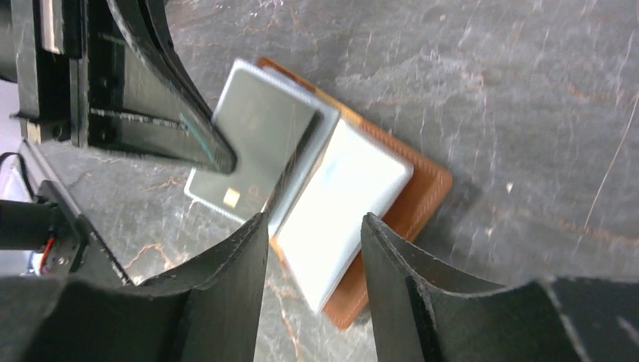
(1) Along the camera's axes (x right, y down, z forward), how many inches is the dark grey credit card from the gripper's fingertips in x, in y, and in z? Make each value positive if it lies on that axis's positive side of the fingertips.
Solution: (-1.1, -2.0, 1.5)
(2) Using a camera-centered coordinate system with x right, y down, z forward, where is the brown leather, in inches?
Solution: (1.9, 0.3, 6.2)
